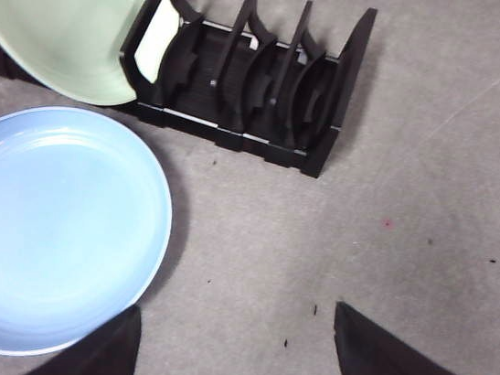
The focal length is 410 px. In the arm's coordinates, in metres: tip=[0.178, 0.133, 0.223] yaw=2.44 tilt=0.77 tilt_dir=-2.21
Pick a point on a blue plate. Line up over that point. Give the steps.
Blue plate: at (41, 224)
Going straight down, the gripper lands at: (249, 361)
Gap right in the picture ≈ -0.170 m
Gap up in the picture ≈ 0.104 m
Picture right, in the arm's axes = (cos(yaw), sin(yaw)) = (cos(2.44), sin(2.44)) = (-0.764, 0.645)
Picture up, in the arm's axes = (-sin(yaw), cos(yaw)) = (-0.645, -0.764)
Move = gap right × picture right + gap up × picture up = -0.170 × (-0.764, 0.645) + 0.104 × (-0.645, -0.764) = (0.063, -0.189) m
Target = tip + move = (0.178, 0.133) + (0.063, -0.189) = (0.241, -0.056) m
Distance to move = √(0.063² + (-0.189)²) = 0.199 m
Lined up before moving (within 0.02 m)? 0.199 ≥ 0.02, so no
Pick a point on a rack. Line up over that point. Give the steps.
Rack: at (279, 87)
Going straight down, the gripper lands at: (249, 361)
Gap right in the picture ≈ 0.023 m
Gap up in the picture ≈ 0.187 m
Picture right, in the arm's axes = (cos(yaw), sin(yaw)) = (cos(2.44), sin(2.44)) = (-0.764, 0.645)
Picture up, in the arm's axes = (-sin(yaw), cos(yaw)) = (-0.645, -0.764)
Move = gap right × picture right + gap up × picture up = 0.023 × (-0.764, 0.645) + 0.187 × (-0.645, -0.764) = (-0.138, -0.128) m
Target = tip + move = (0.178, 0.133) + (-0.138, -0.128) = (0.040, 0.005) m
Distance to move = √((-0.138)² + (-0.128)²) = 0.188 m
Lined up before moving (within 0.02 m)? 0.188 ≥ 0.02, so no
